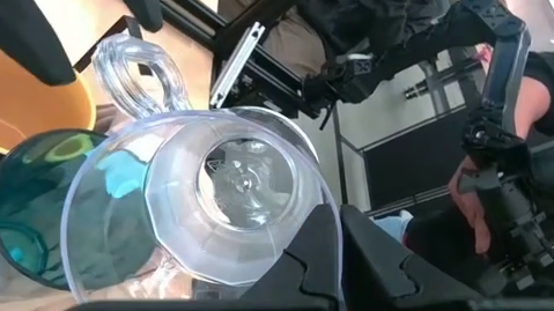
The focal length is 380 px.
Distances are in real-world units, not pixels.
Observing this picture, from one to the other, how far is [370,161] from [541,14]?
3028 mm

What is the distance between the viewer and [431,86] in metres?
4.139

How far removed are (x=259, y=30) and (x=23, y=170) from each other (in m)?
0.474

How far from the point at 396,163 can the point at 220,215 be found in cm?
274.4

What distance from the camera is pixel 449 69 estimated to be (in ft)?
13.273

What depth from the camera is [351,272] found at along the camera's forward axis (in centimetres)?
8.3

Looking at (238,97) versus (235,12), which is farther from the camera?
(238,97)

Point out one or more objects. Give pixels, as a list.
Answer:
- clear glass cup (220,195)
- teal cup (28,208)

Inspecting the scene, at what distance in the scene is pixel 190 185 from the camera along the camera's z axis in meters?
0.126

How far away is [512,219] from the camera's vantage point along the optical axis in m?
0.443

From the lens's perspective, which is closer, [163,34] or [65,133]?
[65,133]

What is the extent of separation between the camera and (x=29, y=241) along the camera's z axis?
319 mm

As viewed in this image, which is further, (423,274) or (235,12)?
(235,12)

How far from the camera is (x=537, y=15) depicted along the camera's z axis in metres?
4.068

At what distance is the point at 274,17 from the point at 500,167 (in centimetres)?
40.2

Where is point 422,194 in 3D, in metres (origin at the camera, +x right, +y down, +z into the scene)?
(0.967, 0.260, 2.414)

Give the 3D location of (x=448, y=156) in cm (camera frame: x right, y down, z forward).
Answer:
(114.1, 0.8, 241.6)

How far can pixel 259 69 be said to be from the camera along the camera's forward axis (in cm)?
72.5
